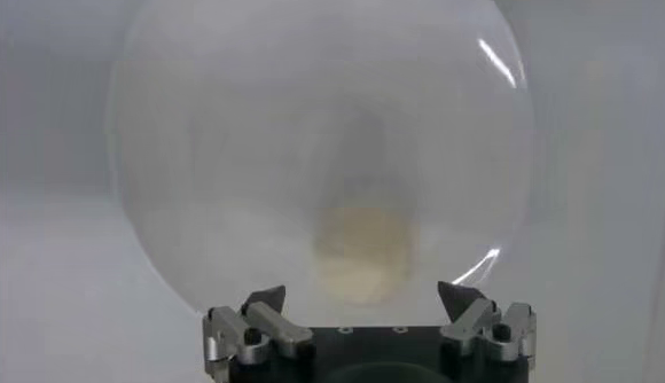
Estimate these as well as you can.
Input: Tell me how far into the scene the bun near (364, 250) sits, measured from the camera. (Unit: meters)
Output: Approximately 0.30 m.
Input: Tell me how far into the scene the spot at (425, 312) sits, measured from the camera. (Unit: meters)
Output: Approximately 0.32 m.
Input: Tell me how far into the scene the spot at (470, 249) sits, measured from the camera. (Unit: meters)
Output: Approximately 0.32 m.
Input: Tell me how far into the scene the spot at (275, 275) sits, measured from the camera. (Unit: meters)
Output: Approximately 0.29 m.
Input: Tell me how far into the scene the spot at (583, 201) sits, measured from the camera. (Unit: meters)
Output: Approximately 0.34 m.
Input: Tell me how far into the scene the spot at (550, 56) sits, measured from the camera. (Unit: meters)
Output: Approximately 0.32 m.
